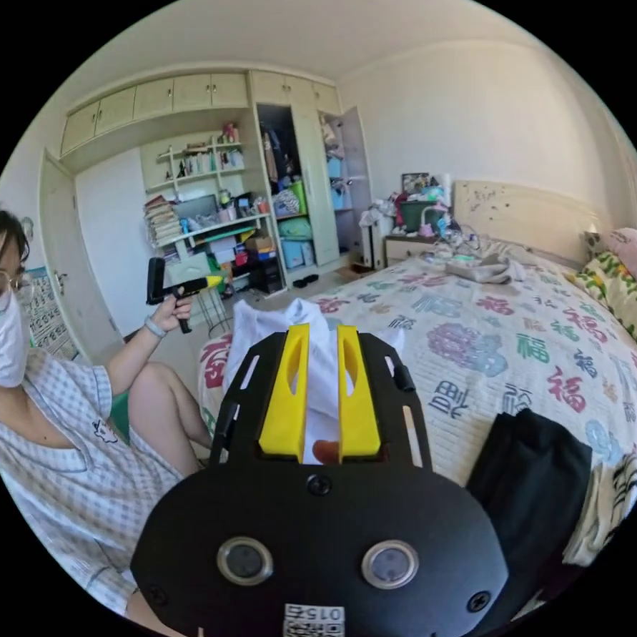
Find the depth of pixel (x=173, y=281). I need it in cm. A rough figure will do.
153 cm.
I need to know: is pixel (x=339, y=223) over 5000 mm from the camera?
No
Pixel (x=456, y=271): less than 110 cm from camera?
Yes
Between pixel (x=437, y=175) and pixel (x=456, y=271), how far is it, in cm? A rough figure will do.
Just about 157 cm.
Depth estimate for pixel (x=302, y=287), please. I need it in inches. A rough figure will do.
Approximately 88 in.
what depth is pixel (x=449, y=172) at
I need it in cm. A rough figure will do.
It's roughly 142 cm from the lens.
